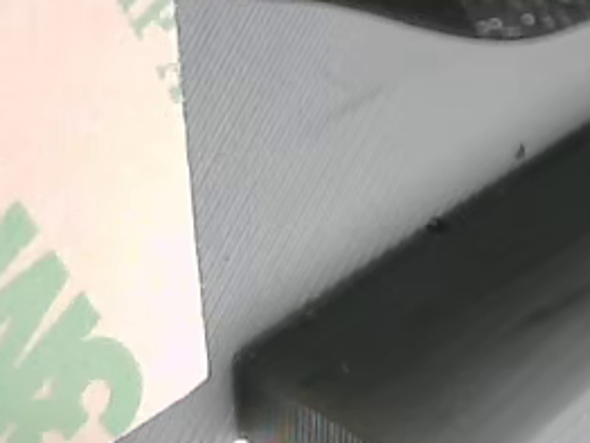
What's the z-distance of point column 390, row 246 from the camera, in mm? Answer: Somewhere near 127 mm.
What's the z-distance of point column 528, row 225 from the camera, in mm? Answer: Somewhere near 132 mm.
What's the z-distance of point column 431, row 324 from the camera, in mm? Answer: Somewhere near 120 mm.
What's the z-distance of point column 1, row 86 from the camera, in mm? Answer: Somewhere near 89 mm.
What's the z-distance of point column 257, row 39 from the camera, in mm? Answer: Somewhere near 106 mm.
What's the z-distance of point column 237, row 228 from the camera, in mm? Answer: Somewhere near 112 mm.
